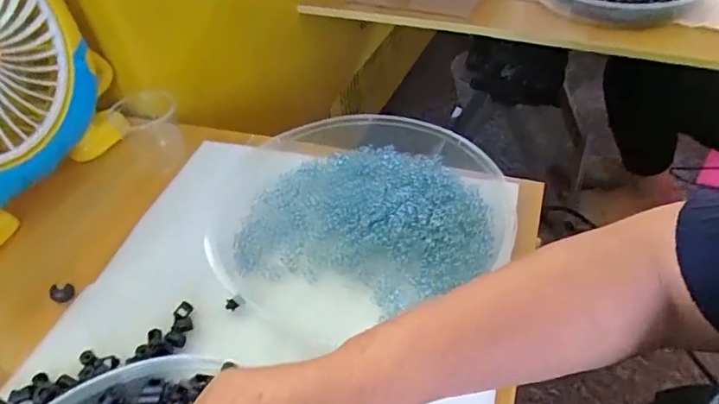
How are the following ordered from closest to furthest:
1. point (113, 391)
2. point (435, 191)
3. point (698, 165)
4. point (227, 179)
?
point (113, 391) < point (435, 191) < point (227, 179) < point (698, 165)

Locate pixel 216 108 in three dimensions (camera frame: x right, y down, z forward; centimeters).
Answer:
(-38.2, -25.0, 136.8)

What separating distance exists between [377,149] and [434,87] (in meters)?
1.171

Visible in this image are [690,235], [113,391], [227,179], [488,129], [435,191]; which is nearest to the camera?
[690,235]

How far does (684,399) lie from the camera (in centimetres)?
35.8

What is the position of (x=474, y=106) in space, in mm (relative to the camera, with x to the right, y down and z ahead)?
(385, -321, 1726)

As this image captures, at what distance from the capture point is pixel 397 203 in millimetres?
443

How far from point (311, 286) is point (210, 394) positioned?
16.9 cm

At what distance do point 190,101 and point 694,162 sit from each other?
4.527ft

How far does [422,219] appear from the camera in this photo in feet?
1.408

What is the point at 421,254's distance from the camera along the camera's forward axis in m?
0.409

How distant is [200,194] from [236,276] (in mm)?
113

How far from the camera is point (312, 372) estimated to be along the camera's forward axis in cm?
23.8

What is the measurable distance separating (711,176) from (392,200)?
1.407 metres

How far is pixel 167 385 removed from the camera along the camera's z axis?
0.317 meters

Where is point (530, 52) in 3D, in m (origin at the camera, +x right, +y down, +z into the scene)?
(0.293, -0.257, 0.880)

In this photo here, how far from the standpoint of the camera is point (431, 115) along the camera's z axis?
1748 millimetres

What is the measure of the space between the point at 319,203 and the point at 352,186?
3.4cm

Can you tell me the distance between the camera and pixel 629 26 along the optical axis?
840mm

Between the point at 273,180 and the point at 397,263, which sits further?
the point at 273,180

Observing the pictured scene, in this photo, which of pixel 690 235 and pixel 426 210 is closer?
pixel 690 235

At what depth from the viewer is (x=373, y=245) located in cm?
41.6

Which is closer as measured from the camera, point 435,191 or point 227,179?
point 435,191
